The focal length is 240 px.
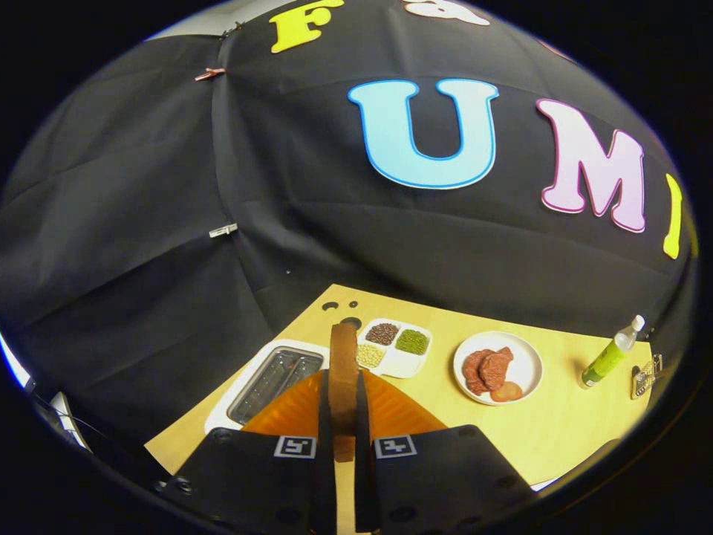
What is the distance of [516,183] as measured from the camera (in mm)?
381

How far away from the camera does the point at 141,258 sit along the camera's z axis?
1.607ft

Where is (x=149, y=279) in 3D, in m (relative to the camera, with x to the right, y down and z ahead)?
(-0.600, 0.030, 0.518)

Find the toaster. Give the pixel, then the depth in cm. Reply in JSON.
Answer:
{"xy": [269, 380], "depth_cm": 25.1}

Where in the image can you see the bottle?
(610, 355)

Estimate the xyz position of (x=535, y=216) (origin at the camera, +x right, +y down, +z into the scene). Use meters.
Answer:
(0.370, -0.124, 0.392)

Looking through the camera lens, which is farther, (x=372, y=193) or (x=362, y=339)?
(x=372, y=193)

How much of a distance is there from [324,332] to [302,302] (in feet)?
1.151

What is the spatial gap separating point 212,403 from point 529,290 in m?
0.750

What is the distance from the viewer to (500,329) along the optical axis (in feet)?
1.598

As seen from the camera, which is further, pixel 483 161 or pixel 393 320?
pixel 393 320

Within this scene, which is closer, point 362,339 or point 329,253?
point 362,339

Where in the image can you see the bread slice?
(344, 371)

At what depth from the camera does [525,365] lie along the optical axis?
369 mm

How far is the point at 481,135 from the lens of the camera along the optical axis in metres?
0.363

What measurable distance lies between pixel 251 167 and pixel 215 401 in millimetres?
744

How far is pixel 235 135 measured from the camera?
61.5cm

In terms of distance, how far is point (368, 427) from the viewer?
0.076m

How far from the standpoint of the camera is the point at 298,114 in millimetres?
512

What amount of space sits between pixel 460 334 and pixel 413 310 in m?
0.138
